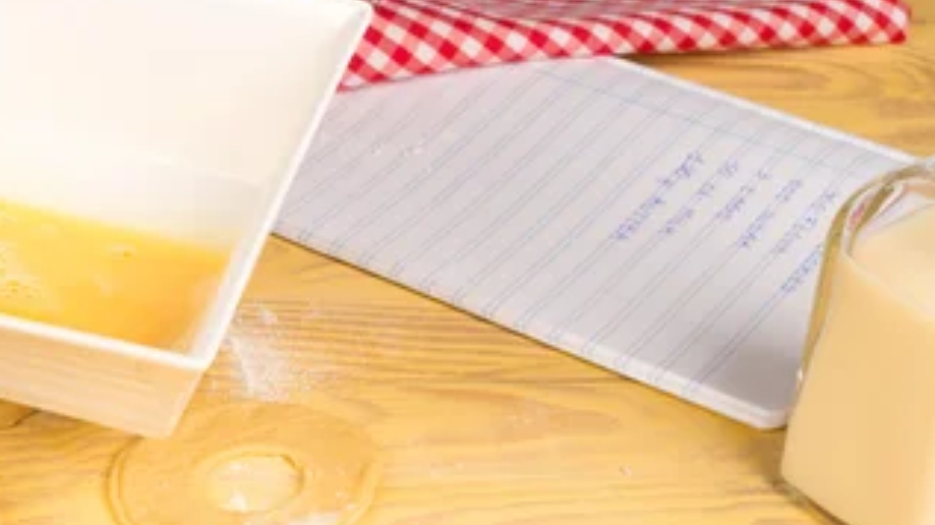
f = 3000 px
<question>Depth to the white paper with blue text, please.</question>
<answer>Its depth is about 926 millimeters.</answer>
